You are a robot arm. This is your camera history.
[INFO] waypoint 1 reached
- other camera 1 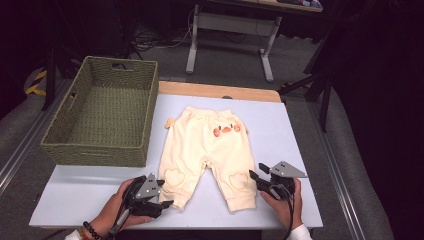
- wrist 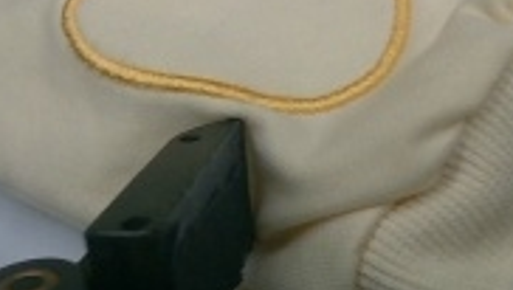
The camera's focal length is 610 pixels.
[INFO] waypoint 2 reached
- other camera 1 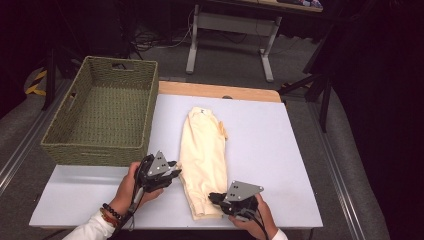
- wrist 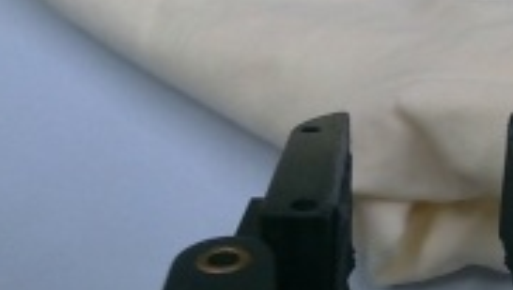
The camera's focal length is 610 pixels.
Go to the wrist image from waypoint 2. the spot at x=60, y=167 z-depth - 188 mm
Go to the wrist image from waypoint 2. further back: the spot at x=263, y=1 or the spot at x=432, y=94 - the spot at x=263, y=1
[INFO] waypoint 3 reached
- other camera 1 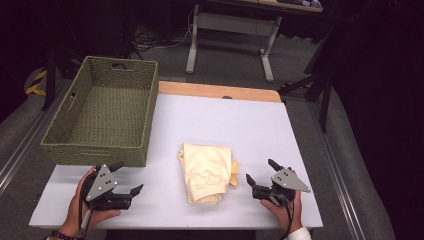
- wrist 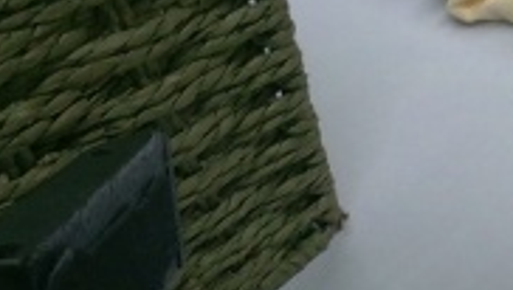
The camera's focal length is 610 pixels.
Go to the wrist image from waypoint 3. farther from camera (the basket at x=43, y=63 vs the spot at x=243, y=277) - the spot at x=243, y=277
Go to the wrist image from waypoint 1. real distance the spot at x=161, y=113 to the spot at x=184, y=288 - 40 mm
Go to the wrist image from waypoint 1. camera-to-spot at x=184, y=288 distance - 70 mm
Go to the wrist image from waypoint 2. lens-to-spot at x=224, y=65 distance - 161 mm
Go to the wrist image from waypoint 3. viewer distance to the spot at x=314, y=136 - 154 mm
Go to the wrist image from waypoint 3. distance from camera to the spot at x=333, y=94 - 228 mm
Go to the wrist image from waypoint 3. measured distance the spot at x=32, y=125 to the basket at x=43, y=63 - 11 mm
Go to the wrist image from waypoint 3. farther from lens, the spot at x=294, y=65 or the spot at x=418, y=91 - the spot at x=418, y=91
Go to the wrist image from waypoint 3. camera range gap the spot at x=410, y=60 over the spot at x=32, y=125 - 119 mm
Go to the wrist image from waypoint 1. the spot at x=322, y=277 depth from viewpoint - 87 mm
